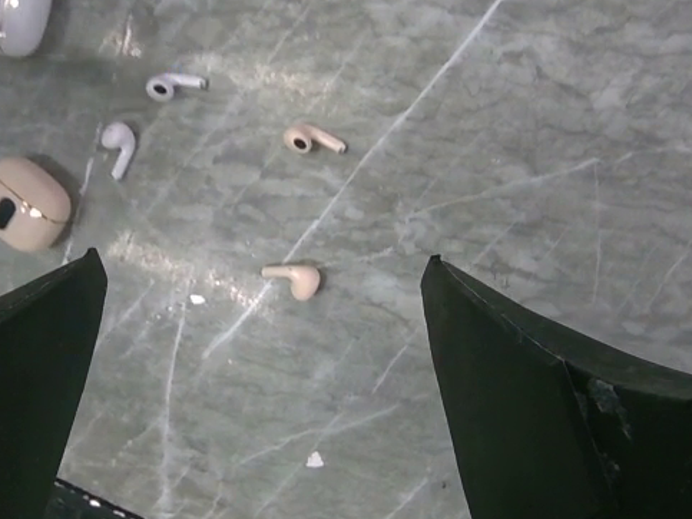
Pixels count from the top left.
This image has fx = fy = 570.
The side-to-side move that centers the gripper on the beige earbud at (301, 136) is 0.014 m to the right.
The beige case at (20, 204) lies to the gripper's left.
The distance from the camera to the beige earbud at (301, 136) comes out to 0.281 m.
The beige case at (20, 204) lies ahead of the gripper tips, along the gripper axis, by 0.114 m.
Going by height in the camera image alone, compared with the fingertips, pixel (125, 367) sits lower.
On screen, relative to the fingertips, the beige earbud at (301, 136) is higher.
